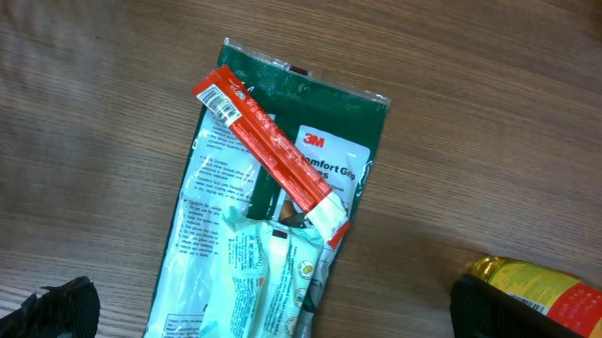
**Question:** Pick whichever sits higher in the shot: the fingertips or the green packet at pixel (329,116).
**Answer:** In the shot, the green packet at pixel (329,116) appears higher than the fingertips.

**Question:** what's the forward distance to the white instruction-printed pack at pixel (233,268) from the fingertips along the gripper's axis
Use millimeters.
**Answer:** 94 millimeters ahead.

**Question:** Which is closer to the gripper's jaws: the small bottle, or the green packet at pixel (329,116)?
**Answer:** Closest is the green packet.

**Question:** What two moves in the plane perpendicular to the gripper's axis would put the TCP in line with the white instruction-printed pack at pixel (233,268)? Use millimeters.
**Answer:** It's 31 millimeters to the left and 73 millimeters down.

